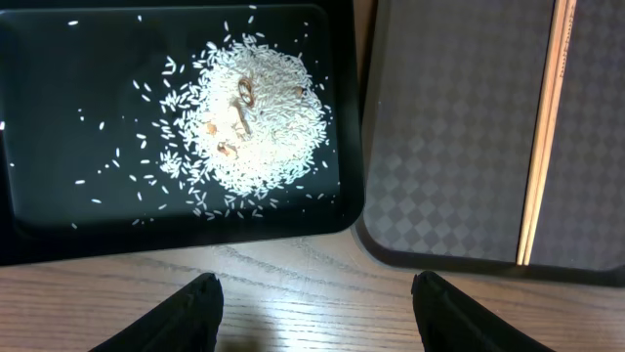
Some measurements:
the black tray @ (70, 66) lateral offset from jaws (cm; count right as positive)	-18
forward distance from fingertips along the gripper's axis to the black tray @ (70, 66) (cm)	18
